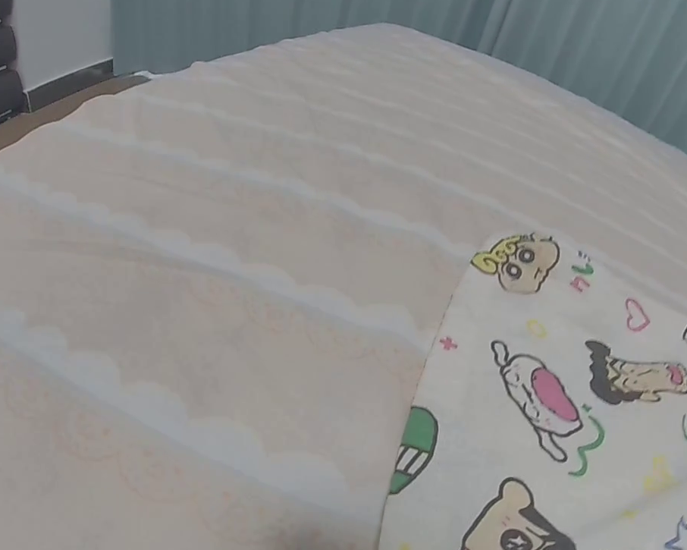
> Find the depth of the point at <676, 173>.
59.8 centimetres
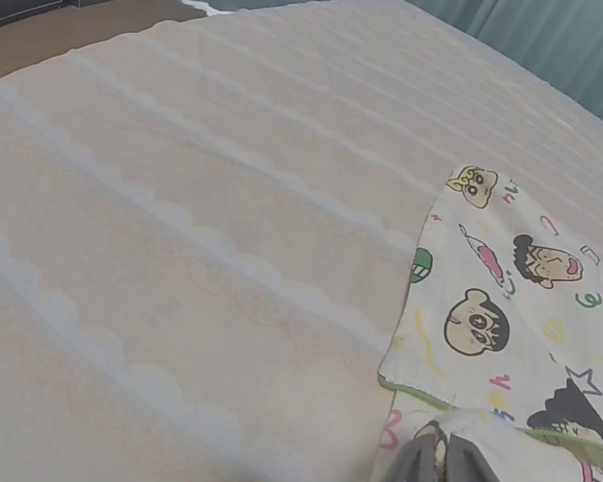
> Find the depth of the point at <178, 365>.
15.3 centimetres
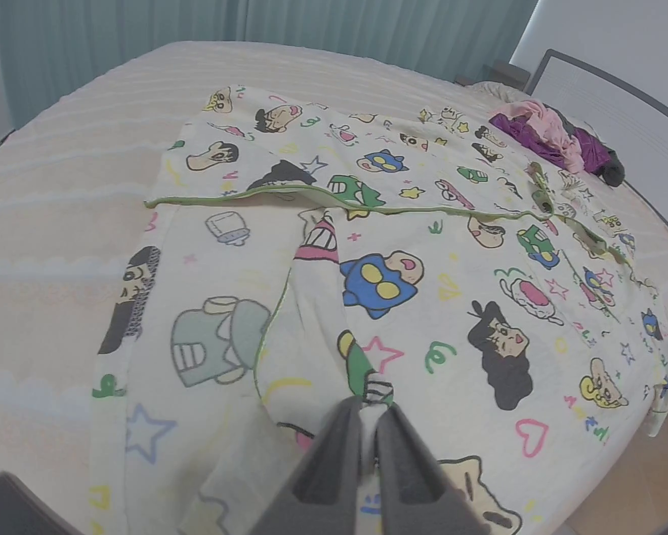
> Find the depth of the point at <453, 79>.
145.1 centimetres
